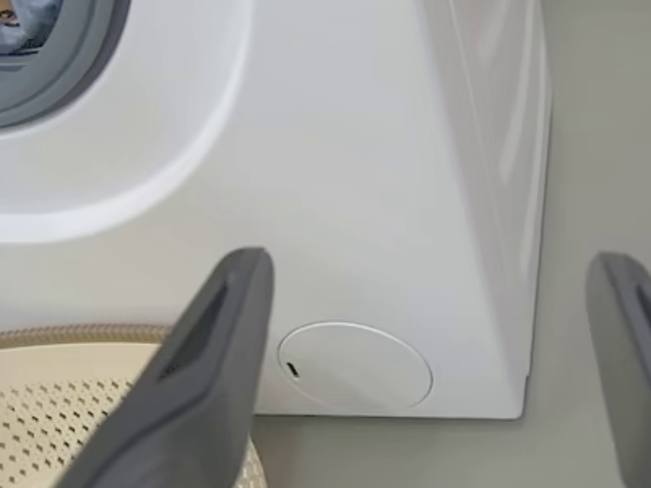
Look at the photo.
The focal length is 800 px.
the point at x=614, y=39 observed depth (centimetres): 84
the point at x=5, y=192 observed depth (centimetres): 51
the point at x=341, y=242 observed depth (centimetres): 44
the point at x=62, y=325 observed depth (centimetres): 57
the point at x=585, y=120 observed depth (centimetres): 75
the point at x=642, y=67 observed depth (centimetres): 79
